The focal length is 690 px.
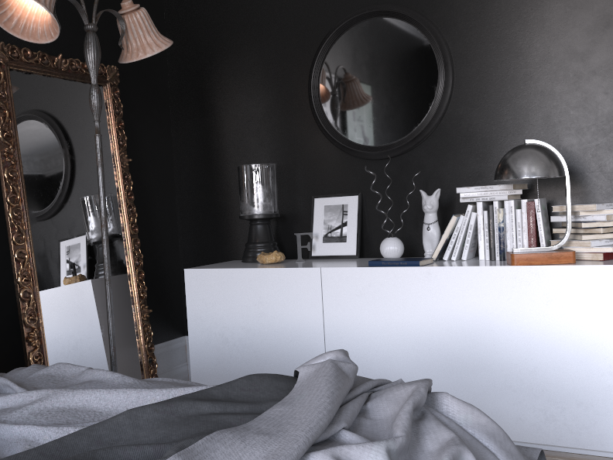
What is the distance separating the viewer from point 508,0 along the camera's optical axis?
3.85 m

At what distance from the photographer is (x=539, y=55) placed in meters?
3.79

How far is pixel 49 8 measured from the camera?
2952 mm

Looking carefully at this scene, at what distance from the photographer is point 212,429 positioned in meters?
1.60

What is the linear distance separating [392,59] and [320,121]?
58 cm

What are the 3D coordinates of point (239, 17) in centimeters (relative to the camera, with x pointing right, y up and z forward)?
(-45, 143, 463)

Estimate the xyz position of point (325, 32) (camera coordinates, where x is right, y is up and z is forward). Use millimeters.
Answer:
(118, 1247, 4354)

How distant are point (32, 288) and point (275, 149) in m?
1.80

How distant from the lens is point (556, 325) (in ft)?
10.5

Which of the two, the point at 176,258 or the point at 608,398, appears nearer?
the point at 608,398

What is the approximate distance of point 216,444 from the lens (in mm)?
1437

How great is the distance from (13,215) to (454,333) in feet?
7.71

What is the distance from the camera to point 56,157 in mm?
3863

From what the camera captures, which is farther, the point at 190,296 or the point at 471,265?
the point at 190,296

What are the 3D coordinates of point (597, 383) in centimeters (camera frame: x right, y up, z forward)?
(130, -69, 314)

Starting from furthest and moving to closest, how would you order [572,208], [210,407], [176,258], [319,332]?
[176,258]
[319,332]
[572,208]
[210,407]

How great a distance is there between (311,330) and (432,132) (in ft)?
4.47

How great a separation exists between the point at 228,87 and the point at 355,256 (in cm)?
150

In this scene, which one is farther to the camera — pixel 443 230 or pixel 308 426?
pixel 443 230

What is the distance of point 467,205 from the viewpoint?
4.01 meters

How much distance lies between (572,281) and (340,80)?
1.90 meters

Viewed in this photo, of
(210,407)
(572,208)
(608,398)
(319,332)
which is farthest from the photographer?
(319,332)

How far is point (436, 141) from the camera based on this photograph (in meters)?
4.07
